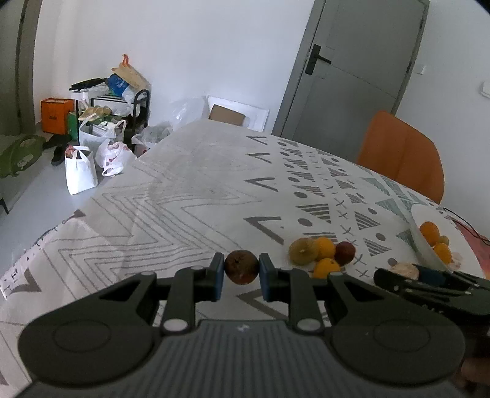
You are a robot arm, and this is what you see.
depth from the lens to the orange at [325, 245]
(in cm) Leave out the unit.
21.2
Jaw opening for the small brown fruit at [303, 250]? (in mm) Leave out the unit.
29
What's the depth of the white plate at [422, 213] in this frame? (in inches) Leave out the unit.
12.6
